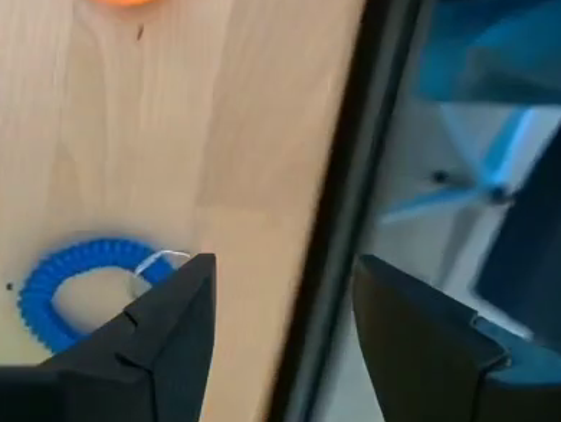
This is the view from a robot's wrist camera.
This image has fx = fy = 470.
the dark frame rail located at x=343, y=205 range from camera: 0.181 m
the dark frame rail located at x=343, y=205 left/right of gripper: right
